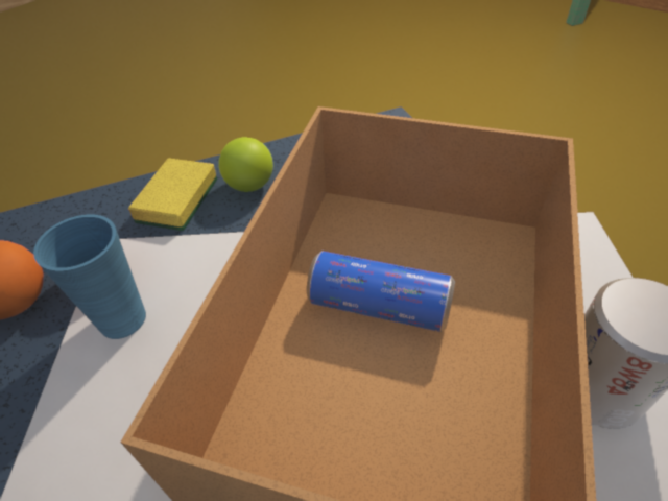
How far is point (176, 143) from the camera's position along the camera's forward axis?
177.0 centimetres

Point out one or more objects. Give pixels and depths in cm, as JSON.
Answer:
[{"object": "cup", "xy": [96, 278], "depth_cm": 40.5}, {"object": "ball", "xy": [245, 164], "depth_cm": 57.5}, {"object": "can", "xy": [381, 290], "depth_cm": 44.2}]

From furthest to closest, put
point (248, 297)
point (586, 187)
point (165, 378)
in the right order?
point (586, 187) > point (248, 297) > point (165, 378)

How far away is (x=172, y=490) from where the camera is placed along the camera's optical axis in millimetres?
336

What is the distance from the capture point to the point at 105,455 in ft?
1.307

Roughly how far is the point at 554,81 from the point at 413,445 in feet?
6.495

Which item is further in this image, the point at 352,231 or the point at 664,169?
the point at 664,169

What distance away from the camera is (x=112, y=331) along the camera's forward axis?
0.464 metres

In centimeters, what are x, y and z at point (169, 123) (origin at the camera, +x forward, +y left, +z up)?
(186.3, 62.8, 48.4)

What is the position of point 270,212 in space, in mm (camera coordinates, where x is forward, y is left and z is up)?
(437, 57, 34)

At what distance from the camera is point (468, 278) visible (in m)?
0.509

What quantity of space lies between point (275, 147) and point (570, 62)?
1900mm

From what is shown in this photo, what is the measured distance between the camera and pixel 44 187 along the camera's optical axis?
5.316 feet

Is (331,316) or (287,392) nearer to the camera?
(287,392)

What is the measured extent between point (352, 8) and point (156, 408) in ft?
8.720

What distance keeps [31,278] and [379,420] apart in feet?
1.182

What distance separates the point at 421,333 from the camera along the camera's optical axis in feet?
1.525

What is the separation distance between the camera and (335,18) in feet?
8.186
